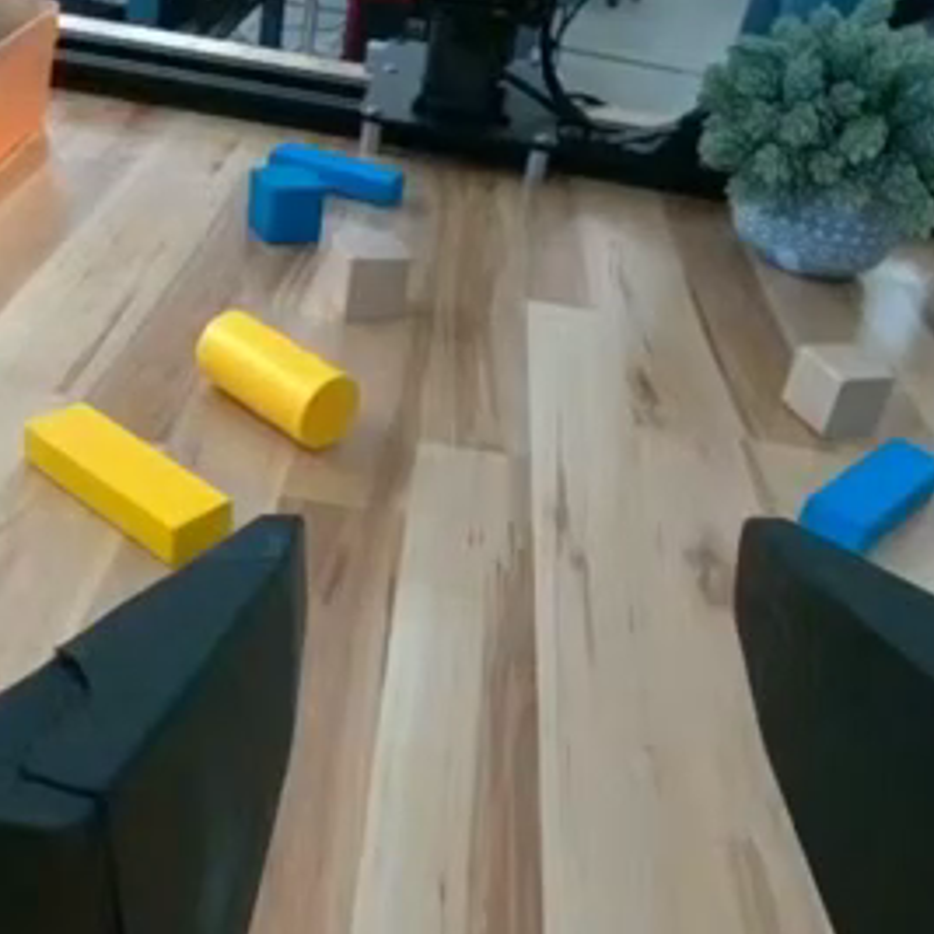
The real width of the tan block located at (837,390) is roughly 4.1 cm.
The range from the camera to the yellow block located at (99,460) is 36.6 cm.
The camera is separated from the tan block located at (837,390) by 47.8 cm.
